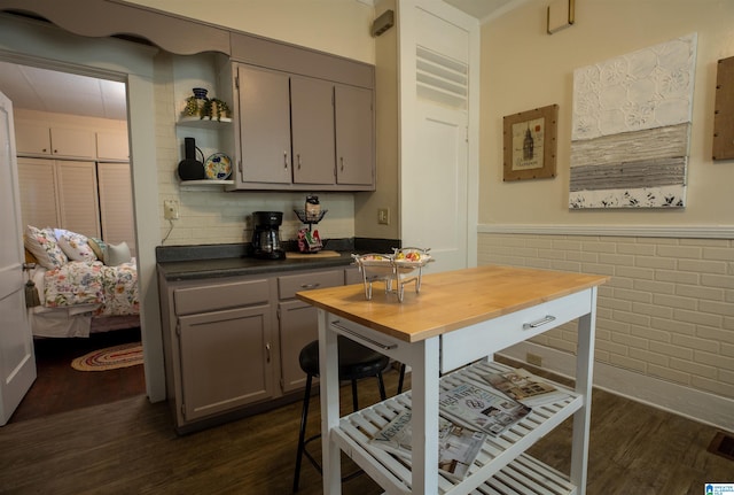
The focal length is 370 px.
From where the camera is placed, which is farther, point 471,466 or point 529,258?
point 529,258

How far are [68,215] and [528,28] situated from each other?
5.93 meters

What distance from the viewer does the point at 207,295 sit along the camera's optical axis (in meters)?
1.96

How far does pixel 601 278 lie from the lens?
4.80 ft

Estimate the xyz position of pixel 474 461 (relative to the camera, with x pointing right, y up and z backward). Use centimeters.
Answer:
(32, -64, -110)

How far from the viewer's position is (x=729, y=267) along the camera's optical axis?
1.95m

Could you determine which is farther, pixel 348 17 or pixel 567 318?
pixel 348 17

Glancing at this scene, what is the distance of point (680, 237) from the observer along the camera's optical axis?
6.89 ft

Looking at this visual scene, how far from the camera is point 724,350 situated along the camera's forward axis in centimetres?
200

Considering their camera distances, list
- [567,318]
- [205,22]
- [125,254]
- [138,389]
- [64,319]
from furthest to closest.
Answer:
1. [125,254]
2. [64,319]
3. [138,389]
4. [205,22]
5. [567,318]

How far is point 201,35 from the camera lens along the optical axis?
210 cm

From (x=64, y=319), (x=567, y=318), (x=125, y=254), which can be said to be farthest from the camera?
(x=125, y=254)

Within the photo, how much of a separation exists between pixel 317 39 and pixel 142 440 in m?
2.72

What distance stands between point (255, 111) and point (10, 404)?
2309 mm

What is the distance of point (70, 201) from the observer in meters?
5.07

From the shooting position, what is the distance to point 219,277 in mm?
1999

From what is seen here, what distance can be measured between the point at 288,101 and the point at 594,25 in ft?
6.74

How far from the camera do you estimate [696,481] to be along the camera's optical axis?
1.61 m

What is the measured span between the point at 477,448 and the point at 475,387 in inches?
16.6

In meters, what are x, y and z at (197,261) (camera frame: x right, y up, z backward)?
(-1.09, -0.09, -2.37)

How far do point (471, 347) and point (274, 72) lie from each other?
214 centimetres

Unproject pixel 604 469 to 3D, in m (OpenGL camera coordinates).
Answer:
(1.11, -1.03, -1.71)

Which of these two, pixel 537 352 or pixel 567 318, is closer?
pixel 567 318
